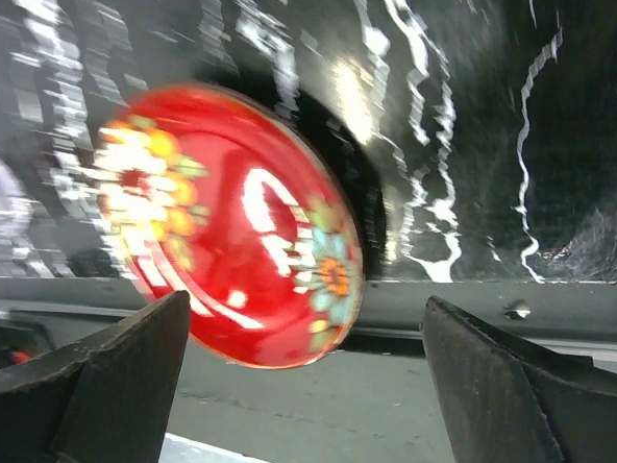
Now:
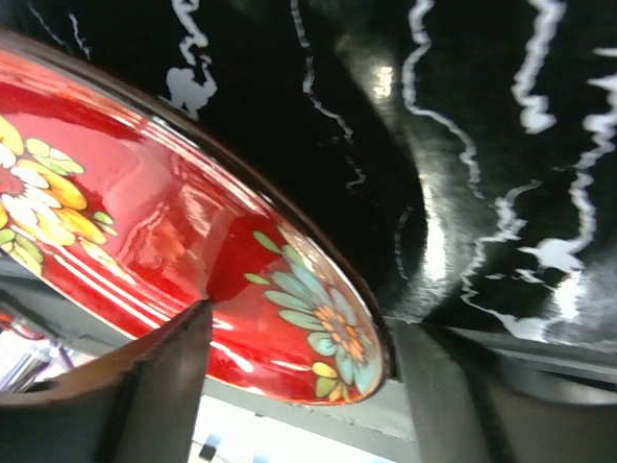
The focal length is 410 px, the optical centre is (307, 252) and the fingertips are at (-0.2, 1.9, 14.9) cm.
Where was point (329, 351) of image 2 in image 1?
[323, 307]
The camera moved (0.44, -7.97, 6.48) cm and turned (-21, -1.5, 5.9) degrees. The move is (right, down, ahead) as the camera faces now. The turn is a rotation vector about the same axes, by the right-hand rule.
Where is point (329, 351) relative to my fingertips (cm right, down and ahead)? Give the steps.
In image 1: (323, 307)
Lens distortion: small
Corrected for the turn = (323, 307) rotated by (21, 1.5, -5.9) degrees = (332, 152)
Disparity in y = 152 - 351 = -199 px
Pixels from centre = 152 - 252 = -100 px
Depth = (focal length × move down - pixels from centre × move ahead) / disparity = (410 × (-7.97) - (-100) × 6.48) / (-199) = (-3267.7 - (-648)) / (-199) = -2619.7 / (-199) = 13.2 cm
Right of the camera = (x - centre x) × depth / focal length = (329 - 307) × 13.2 / 410 = 0.7 cm
Down from the camera = (y - centre y) × depth / focal length = (351 - 252) × 13.2 / 410 = 3.2 cm
From the fingertips = (right, down, depth) - fingertips = (0.7, 3.2, 13.2) - (-0.2, 1.9, 14.9) = (0.9, 1.3, -1.7) cm
Would the fingertips close on that exact spot? yes
